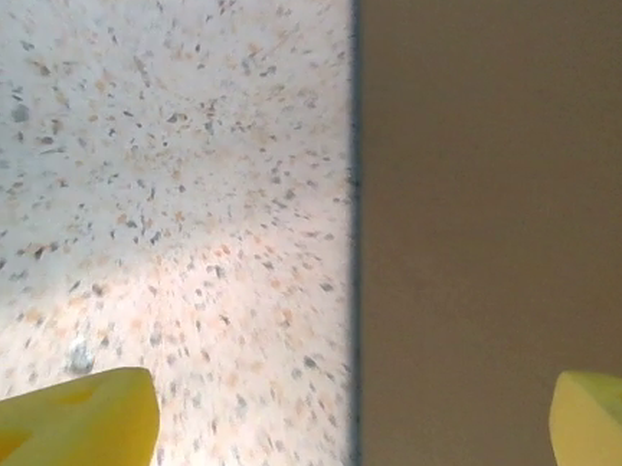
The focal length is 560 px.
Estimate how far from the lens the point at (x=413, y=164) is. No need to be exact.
About 18 centimeters.

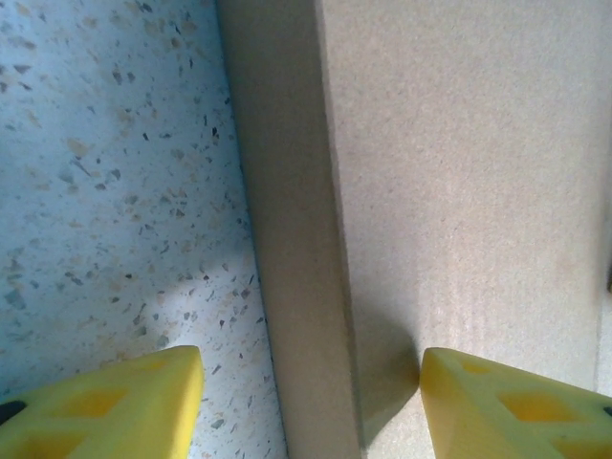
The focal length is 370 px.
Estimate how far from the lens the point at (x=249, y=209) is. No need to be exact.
About 11 centimeters.

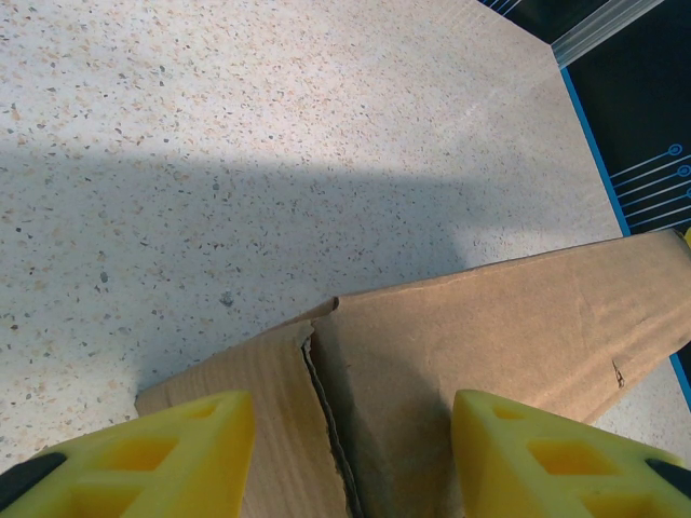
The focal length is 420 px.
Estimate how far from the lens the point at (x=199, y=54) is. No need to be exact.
About 28 centimeters.

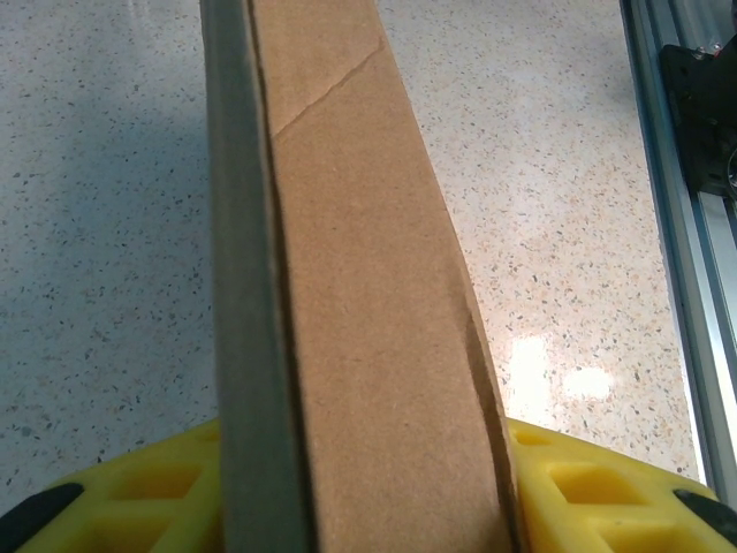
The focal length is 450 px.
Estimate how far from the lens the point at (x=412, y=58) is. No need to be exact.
About 41 centimeters.

